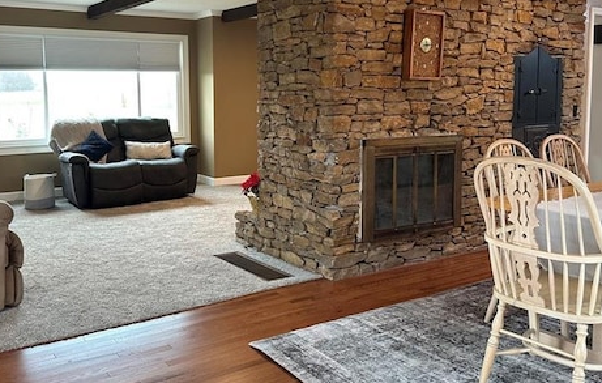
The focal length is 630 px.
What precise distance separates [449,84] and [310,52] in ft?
3.75

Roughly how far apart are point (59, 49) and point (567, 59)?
555 centimetres

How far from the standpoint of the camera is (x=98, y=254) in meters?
4.82

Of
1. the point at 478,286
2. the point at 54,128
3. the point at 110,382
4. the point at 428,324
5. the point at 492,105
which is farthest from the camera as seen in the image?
the point at 54,128

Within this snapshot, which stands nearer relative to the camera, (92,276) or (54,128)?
(92,276)

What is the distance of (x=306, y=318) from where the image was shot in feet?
11.6

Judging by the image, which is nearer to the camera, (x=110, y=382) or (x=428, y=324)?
(x=110, y=382)

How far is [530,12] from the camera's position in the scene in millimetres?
5222

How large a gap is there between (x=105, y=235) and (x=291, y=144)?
6.64 ft

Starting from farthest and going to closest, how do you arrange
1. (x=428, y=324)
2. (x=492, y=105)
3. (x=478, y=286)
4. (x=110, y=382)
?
(x=492, y=105) > (x=478, y=286) > (x=428, y=324) > (x=110, y=382)

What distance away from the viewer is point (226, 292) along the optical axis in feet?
12.8

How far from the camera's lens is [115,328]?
3315 mm

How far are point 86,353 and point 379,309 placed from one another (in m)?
1.64

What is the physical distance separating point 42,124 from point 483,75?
5.23 meters

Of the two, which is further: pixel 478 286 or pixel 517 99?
pixel 517 99

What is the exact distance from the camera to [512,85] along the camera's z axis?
5.19 meters

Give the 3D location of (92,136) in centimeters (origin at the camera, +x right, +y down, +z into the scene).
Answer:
(-242, -63, 715)

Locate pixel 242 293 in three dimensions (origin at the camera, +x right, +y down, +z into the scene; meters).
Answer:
(-0.37, 0.63, 3.90)

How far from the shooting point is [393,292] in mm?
4027

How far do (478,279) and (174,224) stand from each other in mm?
2905

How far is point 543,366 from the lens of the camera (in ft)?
9.51

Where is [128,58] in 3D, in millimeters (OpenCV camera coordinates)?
(-2226, -1721, 8016)

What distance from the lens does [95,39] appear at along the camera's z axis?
303 inches
